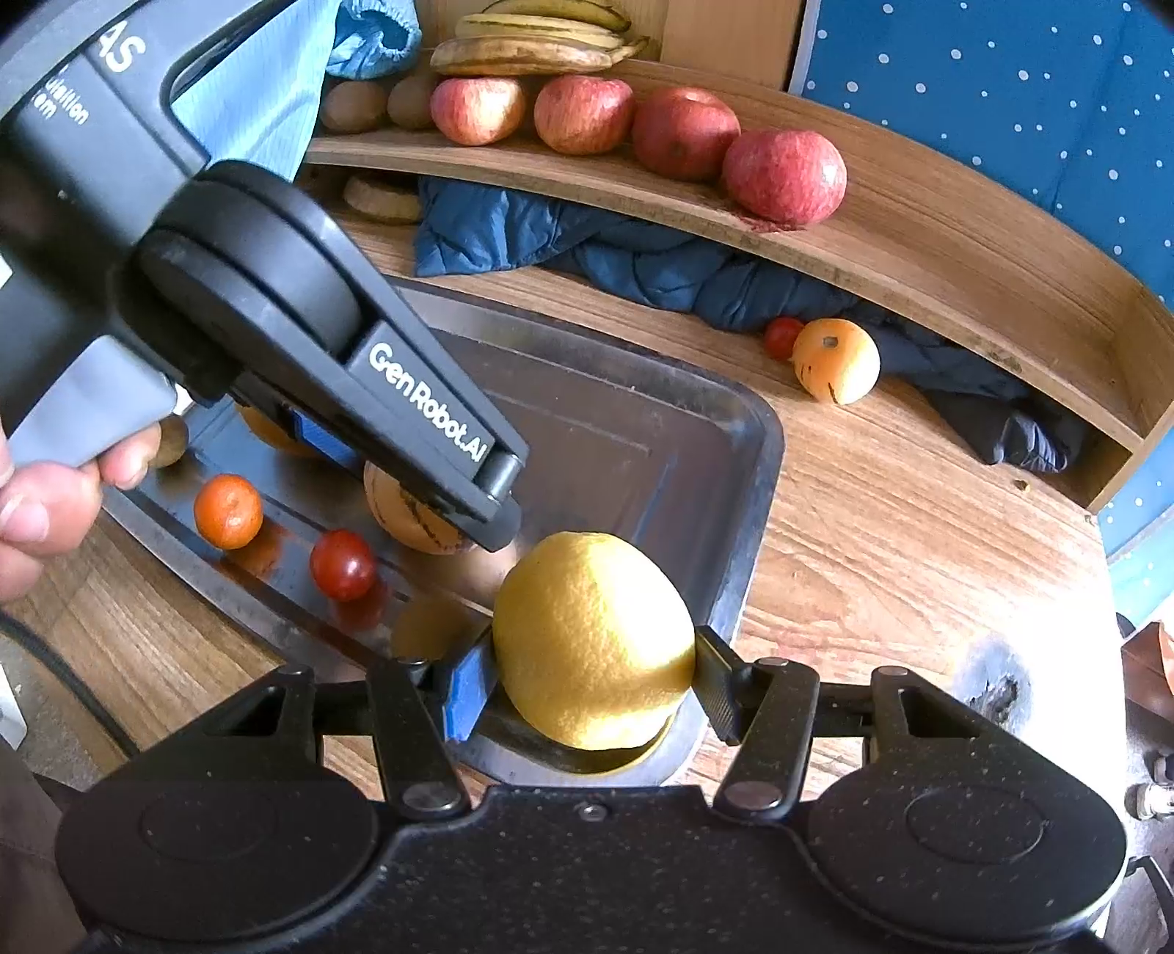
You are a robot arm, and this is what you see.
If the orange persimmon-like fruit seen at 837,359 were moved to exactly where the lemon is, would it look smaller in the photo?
no

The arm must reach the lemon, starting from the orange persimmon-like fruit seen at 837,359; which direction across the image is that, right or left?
left

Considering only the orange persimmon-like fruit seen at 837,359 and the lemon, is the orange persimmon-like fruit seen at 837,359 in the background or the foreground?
the background

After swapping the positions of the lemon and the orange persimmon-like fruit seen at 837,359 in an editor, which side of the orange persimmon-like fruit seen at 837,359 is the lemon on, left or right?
right

